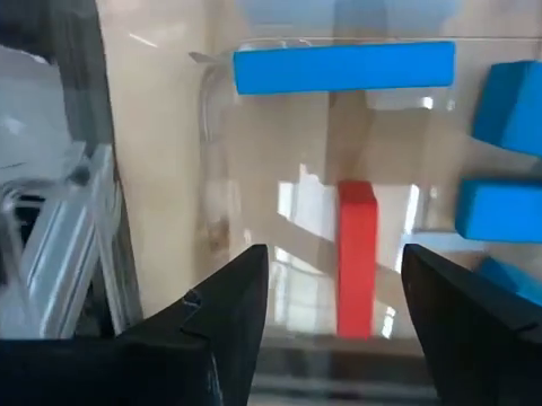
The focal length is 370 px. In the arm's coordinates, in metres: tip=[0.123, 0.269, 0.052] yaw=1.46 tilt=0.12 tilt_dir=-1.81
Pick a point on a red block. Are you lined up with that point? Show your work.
Red block: pixel (357, 199)
Going straight down, the gripper lands at: (347, 222)
Offset right in the picture ≈ 0.003 m
Offset up in the picture ≈ 0.007 m
Picture right, in the arm's axes = (cos(yaw), sin(yaw)) = (cos(1.46), sin(1.46)) = (0.111, 0.994)
Picture up, in the arm's axes = (-sin(yaw), cos(yaw)) = (-0.994, 0.111)
Move = offset right * picture right + offset up * picture up = 0.003 * (0.111, 0.994) + 0.007 * (-0.994, 0.111) = (-0.007, 0.004) m
Target = tip + move = (0.123, 0.269) + (-0.007, 0.004) = (0.116, 0.273) m
Length of the move = sqrt((-0.007)^2 + 0.004^2) = 0.008 m
Lined up (within 0.02 m)? 0.008 < 0.02, so yes
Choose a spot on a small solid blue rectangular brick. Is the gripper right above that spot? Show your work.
Small solid blue rectangular brick: pixel (334, 68)
Going straight down, the gripper lands at: (347, 222)
Offset right in the picture ≈ -0.007 m
Offset up in the picture ≈ 0.055 m
Picture right, in the arm's axes = (cos(yaw), sin(yaw)) = (cos(1.46), sin(1.46)) = (0.111, 0.994)
Picture up, in the arm's axes = (-sin(yaw), cos(yaw)) = (-0.994, 0.111)
Move = offset right * picture right + offset up * picture up = -0.007 * (0.111, 0.994) + 0.055 * (-0.994, 0.111) = (-0.055, -0.001) m
Target = tip + move = (0.123, 0.269) + (-0.055, -0.001) = (0.068, 0.268) m
Length of the move = sqrt((-0.055)^2 + (-0.001)^2) = 0.055 m
Lined up (within 0.02 m)? 0.055 >= 0.02, so no
